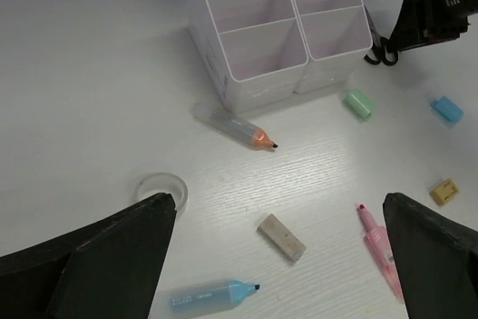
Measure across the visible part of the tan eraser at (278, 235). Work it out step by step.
Actual size ≈ 5.3 cm
Endpoints: (263, 220), (299, 256)
Apparent size = sqrt((299 - 263)^2 + (256 - 220)^2) = 51 px
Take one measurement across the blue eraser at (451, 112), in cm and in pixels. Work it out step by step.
Actual size ≈ 4.1 cm
Endpoints: (438, 101), (460, 120)
Apparent size = sqrt((460 - 438)^2 + (120 - 101)^2) = 29 px
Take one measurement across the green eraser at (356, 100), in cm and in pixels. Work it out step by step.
Actual size ≈ 4.2 cm
Endpoints: (348, 92), (371, 114)
Apparent size = sqrt((371 - 348)^2 + (114 - 92)^2) = 32 px
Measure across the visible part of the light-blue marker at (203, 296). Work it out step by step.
Actual size ≈ 2.6 cm
Endpoints: (201, 285), (207, 313)
Apparent size = sqrt((207 - 201)^2 + (313 - 285)^2) = 29 px
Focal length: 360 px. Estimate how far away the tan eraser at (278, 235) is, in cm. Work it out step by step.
Distance from the camera = focal length * actual size / apparent size = 360 * 5.3 / 51 = 37.4 cm
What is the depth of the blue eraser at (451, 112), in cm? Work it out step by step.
Distance from the camera = focal length * actual size / apparent size = 360 * 4.1 / 29 = 50.9 cm
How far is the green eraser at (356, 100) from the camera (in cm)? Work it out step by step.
Distance from the camera = focal length * actual size / apparent size = 360 * 4.2 / 32 = 47.2 cm
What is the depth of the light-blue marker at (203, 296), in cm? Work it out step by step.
Distance from the camera = focal length * actual size / apparent size = 360 * 2.6 / 29 = 32.3 cm
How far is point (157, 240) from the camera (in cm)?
13.4
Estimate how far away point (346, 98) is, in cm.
47.0
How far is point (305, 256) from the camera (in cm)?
38.3
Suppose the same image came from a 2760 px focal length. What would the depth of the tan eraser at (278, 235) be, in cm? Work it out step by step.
Distance from the camera = focal length * actual size / apparent size = 2760 * 5.3 / 51 = 286.8 cm
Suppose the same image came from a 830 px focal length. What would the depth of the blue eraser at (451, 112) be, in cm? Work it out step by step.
Distance from the camera = focal length * actual size / apparent size = 830 * 4.1 / 29 = 117.3 cm
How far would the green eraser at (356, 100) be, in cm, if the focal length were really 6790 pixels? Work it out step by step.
Distance from the camera = focal length * actual size / apparent size = 6790 * 4.2 / 32 = 891.2 cm
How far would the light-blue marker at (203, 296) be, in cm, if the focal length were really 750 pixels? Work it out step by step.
Distance from the camera = focal length * actual size / apparent size = 750 * 2.6 / 29 = 67.2 cm
